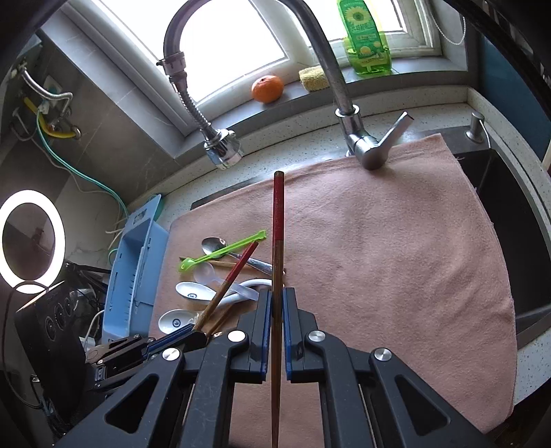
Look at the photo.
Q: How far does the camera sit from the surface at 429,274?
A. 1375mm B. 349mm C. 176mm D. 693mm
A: C
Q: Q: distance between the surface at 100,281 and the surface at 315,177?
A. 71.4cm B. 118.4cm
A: A
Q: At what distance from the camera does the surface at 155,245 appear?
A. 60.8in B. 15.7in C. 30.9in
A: B
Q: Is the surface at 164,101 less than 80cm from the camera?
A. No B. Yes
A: B
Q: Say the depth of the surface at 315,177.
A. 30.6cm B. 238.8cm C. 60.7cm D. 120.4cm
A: A
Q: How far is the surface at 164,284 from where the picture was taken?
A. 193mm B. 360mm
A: B
